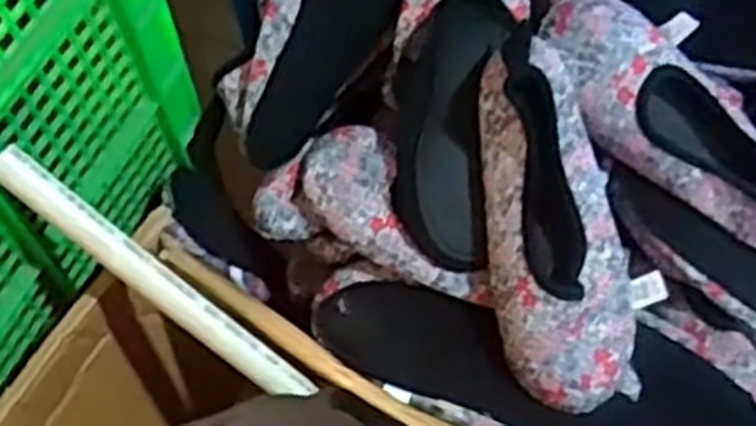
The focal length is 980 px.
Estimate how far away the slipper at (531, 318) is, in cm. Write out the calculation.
Opposite edges: (531, 35), (578, 414)
Real size across the view ≈ 26.5 cm
Apparent size = sqrt((578 - 531)^2 + (414 - 35)^2) = 382 px
Depth = focal length * real size / apparent size = 980 * 26.5 / 382 = 68.0 cm
